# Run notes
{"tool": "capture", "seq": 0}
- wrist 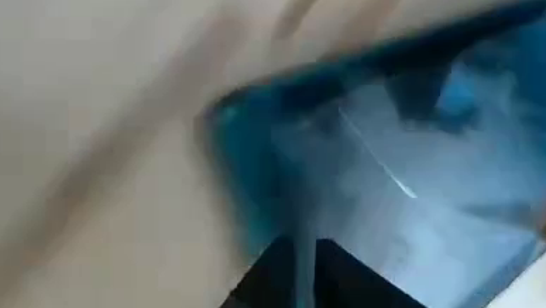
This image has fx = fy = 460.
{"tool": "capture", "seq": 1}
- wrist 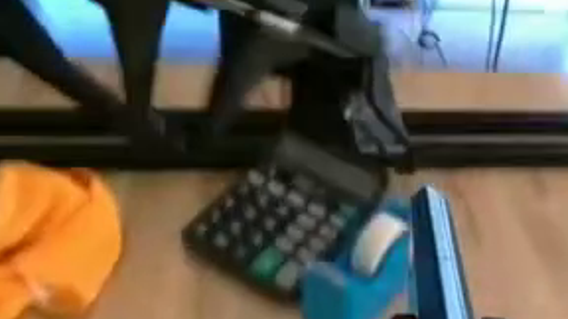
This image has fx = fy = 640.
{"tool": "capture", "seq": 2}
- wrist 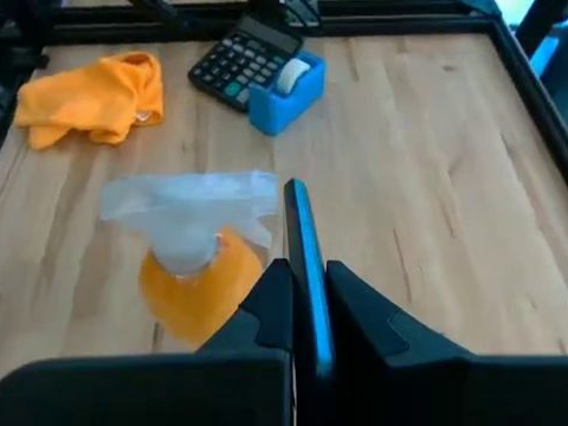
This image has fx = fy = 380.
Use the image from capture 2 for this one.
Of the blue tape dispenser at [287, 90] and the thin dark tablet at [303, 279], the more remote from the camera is the blue tape dispenser.
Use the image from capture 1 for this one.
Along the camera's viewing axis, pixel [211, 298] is fifty centimetres out.
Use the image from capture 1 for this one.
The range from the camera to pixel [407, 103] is seventy centimetres.
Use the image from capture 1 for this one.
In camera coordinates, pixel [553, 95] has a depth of seventy-three centimetres.
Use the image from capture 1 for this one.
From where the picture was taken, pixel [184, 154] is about sixty-two centimetres away.
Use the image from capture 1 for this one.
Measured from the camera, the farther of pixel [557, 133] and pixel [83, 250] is pixel [557, 133].
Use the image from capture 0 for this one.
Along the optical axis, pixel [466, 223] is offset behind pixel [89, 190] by seven centimetres.
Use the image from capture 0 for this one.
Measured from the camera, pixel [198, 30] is thirteen centimetres away.
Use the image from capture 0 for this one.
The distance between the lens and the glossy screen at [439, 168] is eighteen centimetres.
